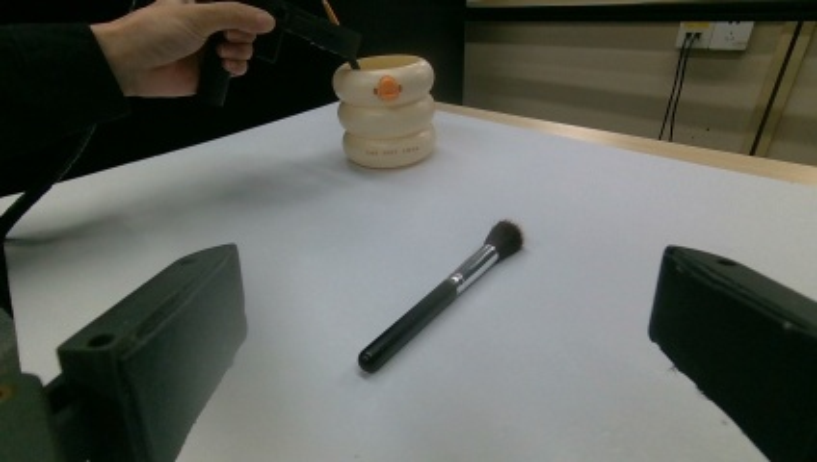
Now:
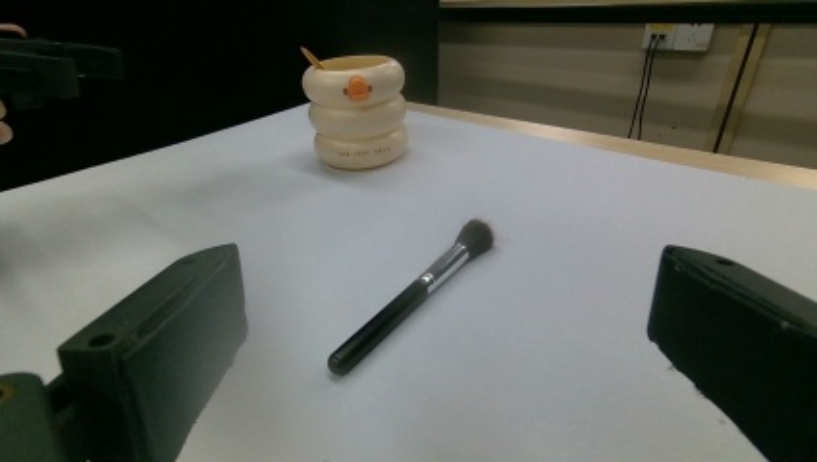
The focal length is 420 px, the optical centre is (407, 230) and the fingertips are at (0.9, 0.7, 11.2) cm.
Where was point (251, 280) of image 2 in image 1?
[261, 280]
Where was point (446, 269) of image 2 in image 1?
[476, 269]
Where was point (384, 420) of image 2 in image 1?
[413, 418]
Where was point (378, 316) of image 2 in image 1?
[408, 315]
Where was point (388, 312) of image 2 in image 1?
[418, 311]
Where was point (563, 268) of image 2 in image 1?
[593, 271]
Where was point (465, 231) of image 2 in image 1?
[494, 233]
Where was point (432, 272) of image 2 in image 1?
[462, 272]
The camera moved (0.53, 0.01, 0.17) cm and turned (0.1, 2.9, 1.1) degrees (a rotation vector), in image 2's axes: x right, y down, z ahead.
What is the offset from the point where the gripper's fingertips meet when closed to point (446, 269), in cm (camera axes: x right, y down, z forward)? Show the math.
Match in image 1: (476, 269)
Lens distortion: small
Corrected for the turn = (476, 269) rotated by (-0.1, -2.9, -1.1) degrees = (455, 268)
Shift in x = 455 − 446 = 9 px, too small to triangulate
Depth by eye ≈ 26.5 cm
Right of the camera = (x − centre x) × depth / focal length = (446 − 407) × 26.5 / 420 = 2.5 cm
Down from the camera = (y − centre y) × depth / focal length = (269 − 230) × 26.5 / 420 = 2.5 cm
From the fingertips = (right, down, depth) − fingertips = (2.5, 2.5, 26.5) − (0.9, 0.7, 11.2) = (1.6, 1.8, 15.3) cm
Between the fingers? no
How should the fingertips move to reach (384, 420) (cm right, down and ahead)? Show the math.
Match in image 1: (413, 418)
Lens distortion: small, but the point shifts too little to triangulate reliably
Depth by eye ≈ 18.7 cm
Right of the camera ≈ -1.1 cm
Down from the camera ≈ 8.6 cm
From the fingertips = (right, down, depth) − fingertips = (-1.1, 8.6, 18.7) − (0.9, 0.7, 11.2) = (-2.0, 7.9, 7.5) cm
Between the fingers? no
